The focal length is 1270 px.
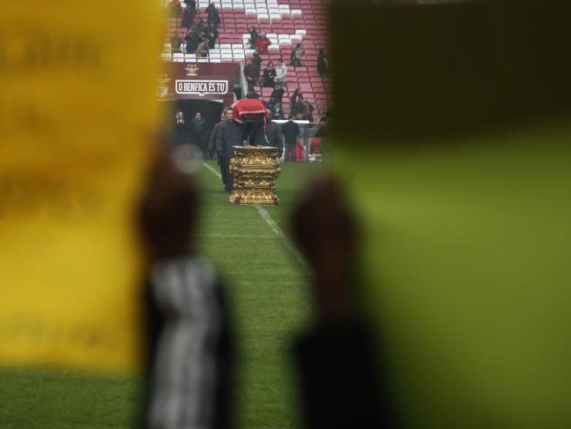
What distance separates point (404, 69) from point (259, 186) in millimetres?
15225

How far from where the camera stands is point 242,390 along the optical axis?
220 inches

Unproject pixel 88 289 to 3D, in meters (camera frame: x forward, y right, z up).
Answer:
(2.02, -0.31, -0.12)

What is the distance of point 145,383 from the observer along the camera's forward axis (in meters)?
1.73

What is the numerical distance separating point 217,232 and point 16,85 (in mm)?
11216

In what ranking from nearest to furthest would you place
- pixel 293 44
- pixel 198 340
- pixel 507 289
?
pixel 198 340, pixel 507 289, pixel 293 44

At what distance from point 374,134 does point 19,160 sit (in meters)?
0.56

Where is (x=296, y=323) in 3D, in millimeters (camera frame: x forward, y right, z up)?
(7475, 65, -639)

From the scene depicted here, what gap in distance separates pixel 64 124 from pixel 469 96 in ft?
2.09

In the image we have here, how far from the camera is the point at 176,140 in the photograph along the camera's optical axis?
1.92m

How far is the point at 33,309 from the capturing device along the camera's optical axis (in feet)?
6.64

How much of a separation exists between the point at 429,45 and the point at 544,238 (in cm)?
35

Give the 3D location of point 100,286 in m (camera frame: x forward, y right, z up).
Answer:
(2.01, -0.29, -0.11)

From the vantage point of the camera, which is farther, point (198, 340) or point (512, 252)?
point (512, 252)

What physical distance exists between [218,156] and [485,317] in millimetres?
18820

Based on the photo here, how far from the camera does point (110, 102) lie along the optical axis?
199 centimetres

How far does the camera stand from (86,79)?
2.01 metres

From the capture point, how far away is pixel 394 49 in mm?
1990

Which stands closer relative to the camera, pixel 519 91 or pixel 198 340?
pixel 198 340

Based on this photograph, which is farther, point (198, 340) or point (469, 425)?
point (469, 425)

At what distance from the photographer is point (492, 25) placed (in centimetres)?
199

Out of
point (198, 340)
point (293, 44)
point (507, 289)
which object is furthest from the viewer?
point (293, 44)

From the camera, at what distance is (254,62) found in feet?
118
